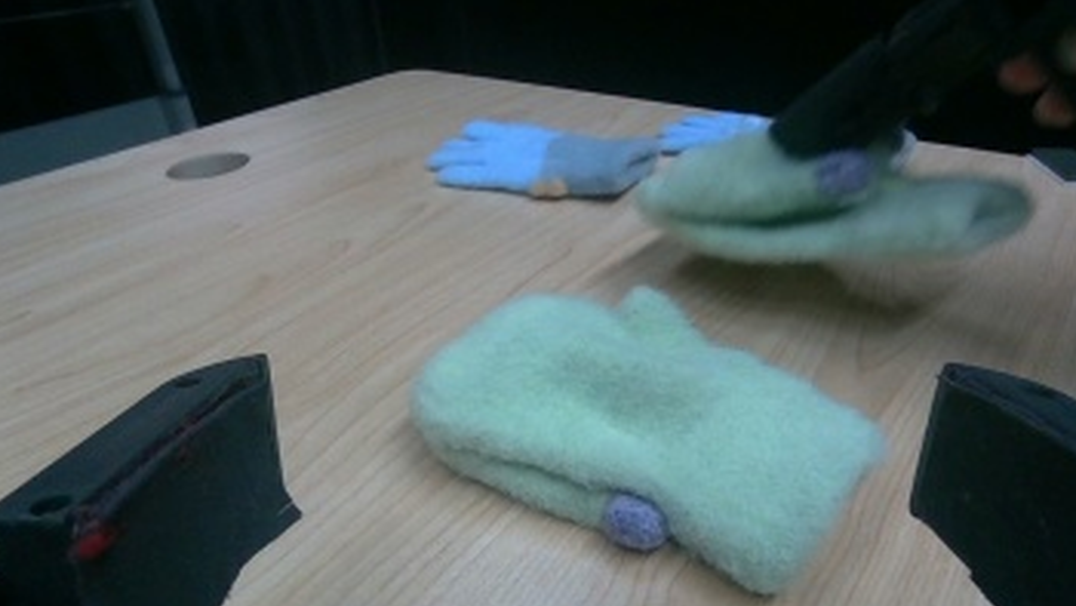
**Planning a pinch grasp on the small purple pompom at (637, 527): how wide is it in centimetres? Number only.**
1.4

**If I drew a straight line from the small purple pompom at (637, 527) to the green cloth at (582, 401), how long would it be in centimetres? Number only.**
3.6

